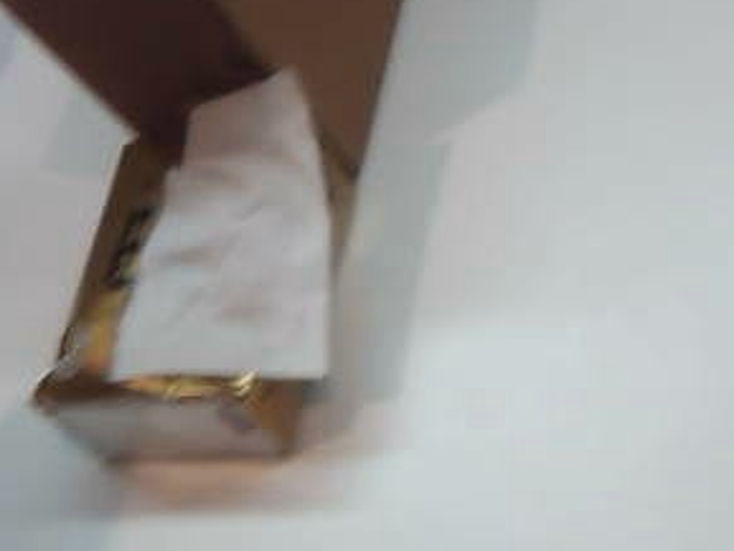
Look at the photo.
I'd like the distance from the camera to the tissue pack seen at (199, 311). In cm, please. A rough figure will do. 47 centimetres
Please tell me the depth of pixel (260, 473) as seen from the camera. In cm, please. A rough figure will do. 49 centimetres
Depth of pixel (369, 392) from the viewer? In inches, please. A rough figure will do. 19 inches
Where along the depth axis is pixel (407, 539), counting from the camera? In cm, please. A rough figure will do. 44 centimetres
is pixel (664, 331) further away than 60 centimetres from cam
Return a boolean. false
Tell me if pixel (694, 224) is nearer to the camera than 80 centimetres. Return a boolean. true
